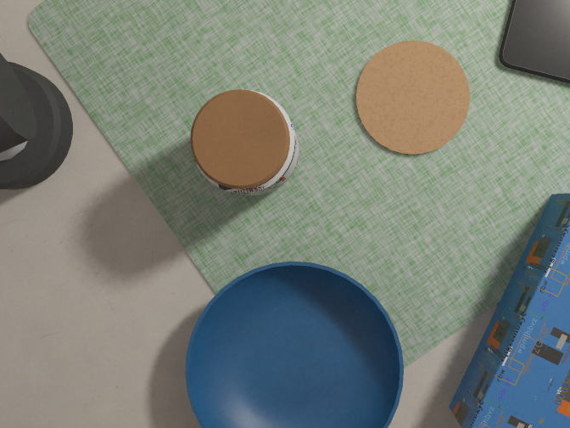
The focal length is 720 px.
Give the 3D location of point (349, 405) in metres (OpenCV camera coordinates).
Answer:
(0.052, 0.156, 0.584)

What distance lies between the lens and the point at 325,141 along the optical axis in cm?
59.2

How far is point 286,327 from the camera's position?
0.591m

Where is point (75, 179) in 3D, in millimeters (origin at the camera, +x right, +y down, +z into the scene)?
(-174, -28, 606)

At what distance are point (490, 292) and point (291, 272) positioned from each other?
166mm

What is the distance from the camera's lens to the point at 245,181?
1.607 ft

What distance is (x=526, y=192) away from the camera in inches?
22.96

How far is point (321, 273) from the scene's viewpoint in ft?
1.851

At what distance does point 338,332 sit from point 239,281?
0.095 meters

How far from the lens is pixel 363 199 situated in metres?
0.591

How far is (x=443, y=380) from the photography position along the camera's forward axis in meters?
0.590

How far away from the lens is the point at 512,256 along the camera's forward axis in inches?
23.01

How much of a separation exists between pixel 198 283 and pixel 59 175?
145 mm

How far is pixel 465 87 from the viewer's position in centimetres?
58.1

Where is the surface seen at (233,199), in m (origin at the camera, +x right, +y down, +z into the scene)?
(-0.042, -0.012, 0.597)

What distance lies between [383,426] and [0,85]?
0.373m
